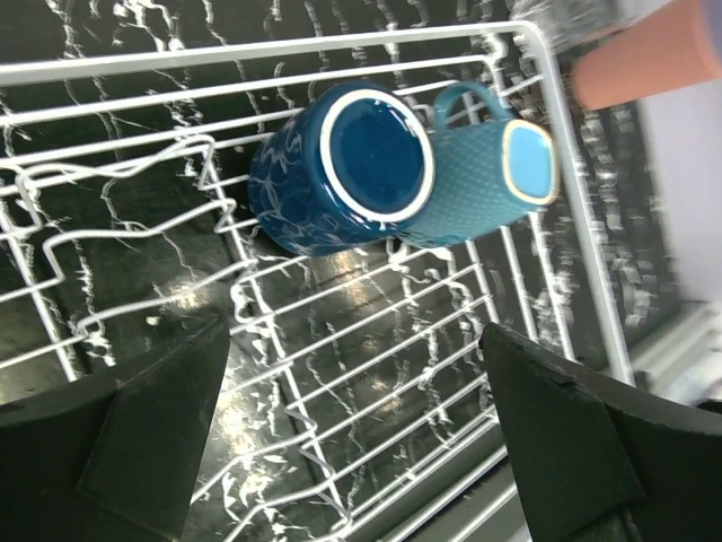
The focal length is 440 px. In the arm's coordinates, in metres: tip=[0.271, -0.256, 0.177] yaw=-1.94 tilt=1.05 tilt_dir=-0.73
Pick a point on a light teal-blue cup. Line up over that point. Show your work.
Light teal-blue cup: pixel (498, 174)
Where the gripper would land: (225, 320)
Gap right in the picture ~ 0.119 m
Gap up in the picture ~ 0.087 m
Picture right, in the arm's axes = (cos(yaw), sin(yaw)) = (cos(-1.94), sin(-1.94)) = (-0.361, -0.933)
Picture up, in the arm's axes = (-sin(yaw), cos(yaw)) = (0.933, -0.361)
Move = gap right * picture right + gap up * picture up = 0.119 * (-0.361, -0.933) + 0.087 * (0.933, -0.361) = (0.038, -0.142) m
New position = tip + move = (0.271, -0.256) + (0.038, -0.142) = (0.309, -0.398) m
Length of the move = sqrt(0.038**2 + (-0.142)**2) = 0.147 m
Lined up already (within 0.02 m)? 0.147 >= 0.02, so no
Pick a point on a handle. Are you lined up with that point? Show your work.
Handle: pixel (452, 93)
Where the gripper would land: (225, 320)
Gap right in the picture ~ 0.148 m
Gap up in the picture ~ 0.172 m
Picture right, in the arm's axes = (cos(yaw), sin(yaw)) = (cos(-1.94), sin(-1.94)) = (-0.361, -0.933)
Picture up, in the arm's axes = (-sin(yaw), cos(yaw)) = (0.933, -0.361)
Move = gap right * picture right + gap up * picture up = 0.148 * (-0.361, -0.933) + 0.172 * (0.933, -0.361) = (0.107, -0.200) m
New position = tip + move = (0.271, -0.256) + (0.107, -0.200) = (0.378, -0.456) m
Length of the move = sqrt(0.107**2 + (-0.200)**2) = 0.227 m
Lined up (within 0.02 m)? 0.227 >= 0.02, so no
